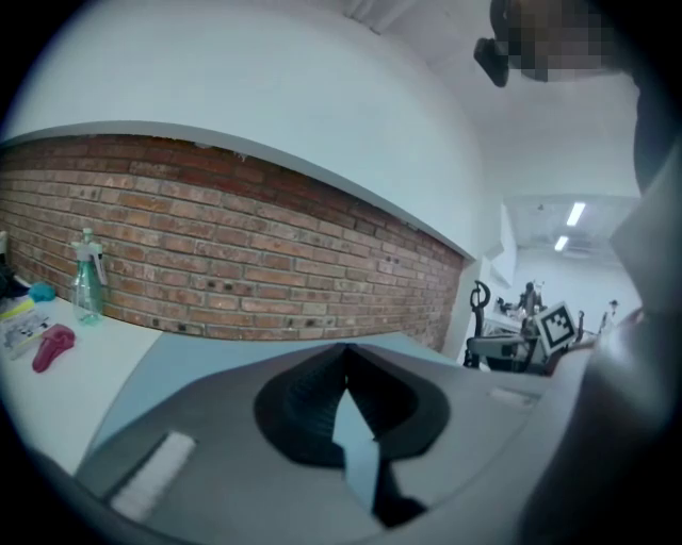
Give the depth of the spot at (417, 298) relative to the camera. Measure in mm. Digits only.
1057
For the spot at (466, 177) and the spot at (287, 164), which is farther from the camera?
spot at (466, 177)
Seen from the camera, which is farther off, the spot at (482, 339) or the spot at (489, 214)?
spot at (489, 214)
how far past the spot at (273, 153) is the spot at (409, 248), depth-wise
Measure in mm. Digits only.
528
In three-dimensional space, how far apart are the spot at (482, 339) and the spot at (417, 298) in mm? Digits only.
890
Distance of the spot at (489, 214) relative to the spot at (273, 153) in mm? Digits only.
2237
